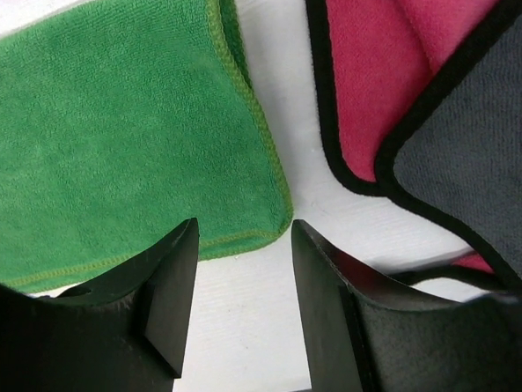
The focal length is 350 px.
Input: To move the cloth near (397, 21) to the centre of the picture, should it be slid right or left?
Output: left
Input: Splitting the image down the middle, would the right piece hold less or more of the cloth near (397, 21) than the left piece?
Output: more
